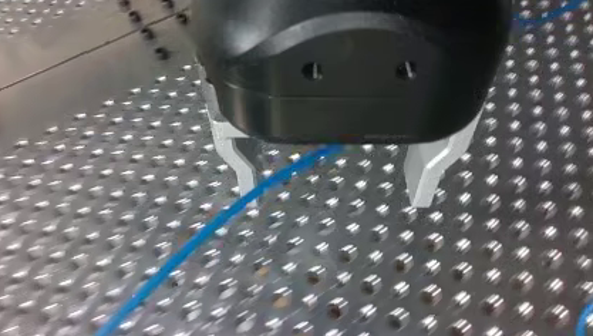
What is the depth value of the surface at (x=91, y=251), in meters? Answer in JSON. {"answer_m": 0.238}
What is the depth value of the surface at (x=205, y=216), in meters? Answer in JSON. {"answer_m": 0.244}
What is the depth value of the surface at (x=585, y=203), in meters? Answer in JSON. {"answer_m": 0.228}
What is the depth value of the surface at (x=191, y=308), in meters? Answer in JSON. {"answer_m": 0.213}
What is the depth value of the surface at (x=70, y=180), in meters? Answer in JSON. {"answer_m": 0.270}
What is the depth value of the surface at (x=373, y=215), in meters? Answer in JSON. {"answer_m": 0.235}
Give the depth of the surface at (x=254, y=275) relative to the camera. Use meters. Answer in JSON. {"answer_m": 0.220}
